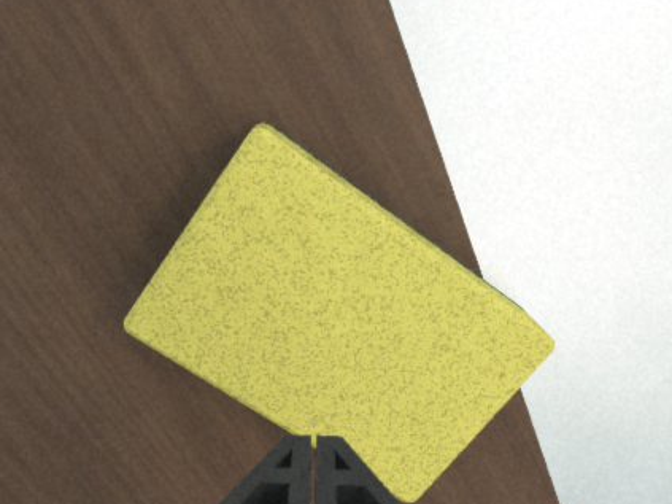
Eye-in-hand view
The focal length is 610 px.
Question: I'd like the distance from the camera to pixel (334, 131). (Unit: metres) Number only.
Answer: 0.196

Question: Who's farther from the camera here, pixel (104, 290) or pixel (212, 269)?
Answer: pixel (104, 290)

Question: I want to know how far pixel (424, 38) is from the camera. (Unit: metres) Number only.
Answer: 0.191

Question: Need to know if pixel (539, 239) is further from the camera than the sponge at (336, 317). Answer yes or no.
Answer: Yes.

Question: From the camera's point of view, is pixel (647, 162) more than 0.3m away? Answer yes or no.
Answer: No.

Question: Work out how far pixel (596, 341) is from the camera's viewpoint. (Unit: metres) Number only.
Answer: 0.222

